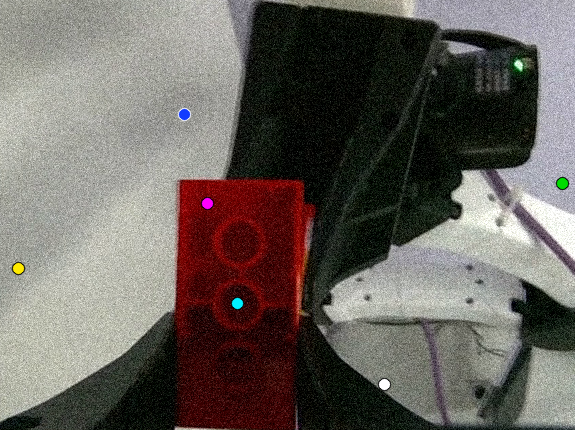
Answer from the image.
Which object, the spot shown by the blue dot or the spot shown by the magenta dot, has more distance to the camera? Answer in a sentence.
Between the spot shown by the magenta dot and the spot shown by the blue dot, the one that lies farther from the camera is the spot shown by the blue dot.

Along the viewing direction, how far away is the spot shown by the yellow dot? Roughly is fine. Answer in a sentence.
The estimated depth of the spot shown by the yellow dot from the camera is 377 mm.

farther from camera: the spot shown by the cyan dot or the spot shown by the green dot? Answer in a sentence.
Seen from the camera, of the spot shown by the cyan dot and the spot shown by the green dot the further one is the spot shown by the green dot.

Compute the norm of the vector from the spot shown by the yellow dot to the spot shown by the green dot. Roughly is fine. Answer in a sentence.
The actual distance between the spot shown by the yellow dot and the spot shown by the green dot is close to 703 mm.

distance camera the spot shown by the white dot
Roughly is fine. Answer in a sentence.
In this image, the depth of the spot shown by the white dot is roughly 1232 mm.

